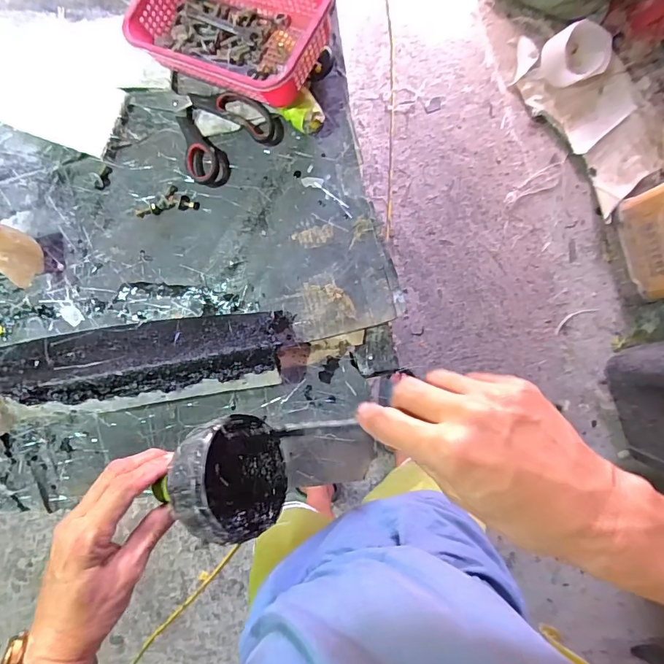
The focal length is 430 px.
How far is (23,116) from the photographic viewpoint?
55.2 cm

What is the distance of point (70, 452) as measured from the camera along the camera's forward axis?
1.796ft

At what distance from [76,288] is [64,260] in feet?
0.130

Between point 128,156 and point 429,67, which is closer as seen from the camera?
point 128,156

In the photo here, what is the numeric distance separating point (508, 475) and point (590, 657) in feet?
5.007

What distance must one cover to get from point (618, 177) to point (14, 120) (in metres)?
1.485

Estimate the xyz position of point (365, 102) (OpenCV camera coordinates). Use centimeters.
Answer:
(10.3, -70.9, 134.0)

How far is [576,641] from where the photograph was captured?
129.4cm

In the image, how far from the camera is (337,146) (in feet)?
1.637

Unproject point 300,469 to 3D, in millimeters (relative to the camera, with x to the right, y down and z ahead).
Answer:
(-38, 169, 533)

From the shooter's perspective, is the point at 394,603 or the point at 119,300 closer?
the point at 394,603

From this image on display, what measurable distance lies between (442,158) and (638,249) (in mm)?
601

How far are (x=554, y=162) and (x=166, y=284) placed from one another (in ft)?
4.120

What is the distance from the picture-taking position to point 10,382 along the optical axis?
1.555 feet

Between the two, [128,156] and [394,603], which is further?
[128,156]

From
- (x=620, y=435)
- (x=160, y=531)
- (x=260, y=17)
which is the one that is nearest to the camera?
(x=160, y=531)

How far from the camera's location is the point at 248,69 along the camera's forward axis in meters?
0.473

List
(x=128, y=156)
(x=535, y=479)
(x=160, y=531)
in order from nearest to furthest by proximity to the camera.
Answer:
(x=535, y=479) → (x=160, y=531) → (x=128, y=156)

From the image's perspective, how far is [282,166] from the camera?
512mm

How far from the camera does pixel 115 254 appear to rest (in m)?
0.542

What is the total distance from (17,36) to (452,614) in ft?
2.599

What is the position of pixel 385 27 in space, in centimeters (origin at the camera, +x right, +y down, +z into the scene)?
(16.6, -94.4, 134.4)

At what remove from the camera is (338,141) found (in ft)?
1.637
